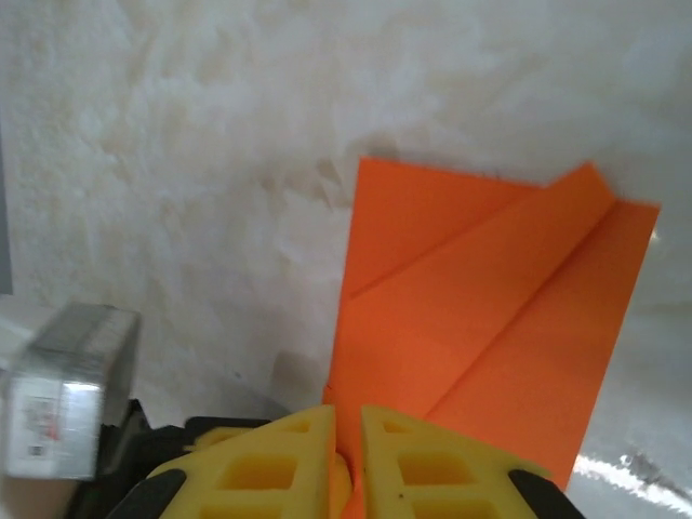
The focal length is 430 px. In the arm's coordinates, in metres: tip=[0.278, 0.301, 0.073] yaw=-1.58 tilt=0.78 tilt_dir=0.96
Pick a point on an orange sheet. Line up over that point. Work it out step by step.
Orange sheet: at (487, 291)
Where the gripper would land: (462, 365)
Error right in the image ≈ 0.008 m
Error up in the image ≈ 0.025 m
Image right, in the arm's axes = (cos(yaw), sin(yaw)) = (cos(-1.58), sin(-1.58)) = (-0.009, -1.000)
Image up, in the arm's axes = (-sin(yaw), cos(yaw)) = (1.000, -0.009)
Move = error right × image right + error up × image up = 0.008 × (-0.009, -1.000) + 0.025 × (1.000, -0.009) = (0.025, -0.008) m
New position = tip + move = (0.278, 0.301) + (0.025, -0.008) = (0.303, 0.293) m
Distance to move = √(0.025² + (-0.008)²) = 0.026 m
Lined up to begin with (within 0.02 m)? 0.026 ≥ 0.02, so no
